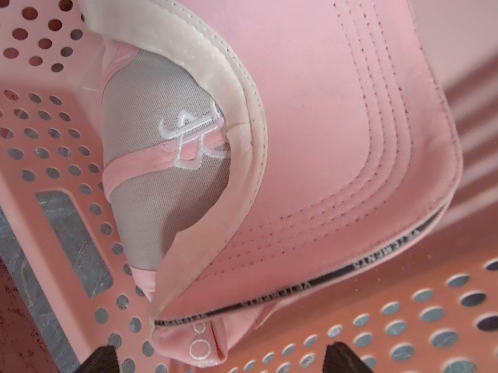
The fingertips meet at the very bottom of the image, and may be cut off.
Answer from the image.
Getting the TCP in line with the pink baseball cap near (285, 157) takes 1.2 inches to the right and 1.8 inches up.
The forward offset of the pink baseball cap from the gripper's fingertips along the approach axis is 2.7 inches.
